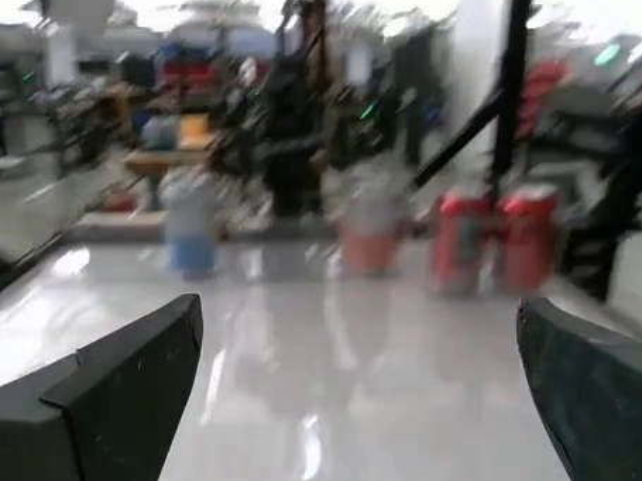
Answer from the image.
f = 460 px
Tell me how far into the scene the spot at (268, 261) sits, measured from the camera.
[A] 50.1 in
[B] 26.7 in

[B]

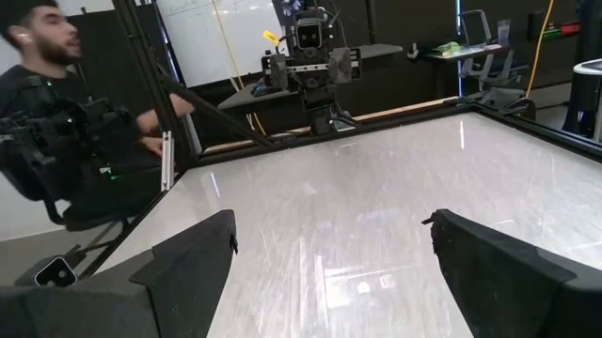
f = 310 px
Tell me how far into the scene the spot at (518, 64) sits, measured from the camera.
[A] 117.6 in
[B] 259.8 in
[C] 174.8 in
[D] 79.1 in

[A]

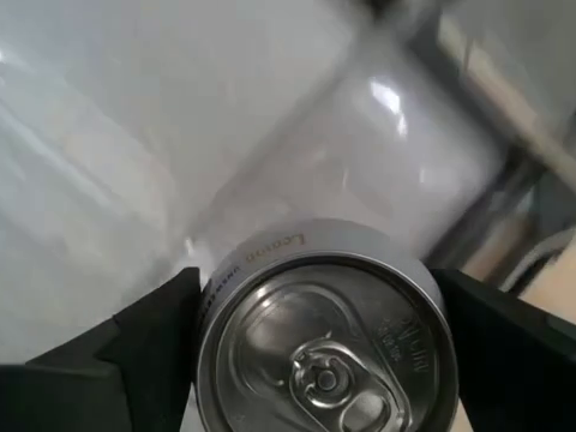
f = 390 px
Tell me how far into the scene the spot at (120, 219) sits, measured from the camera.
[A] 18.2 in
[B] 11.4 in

[B]

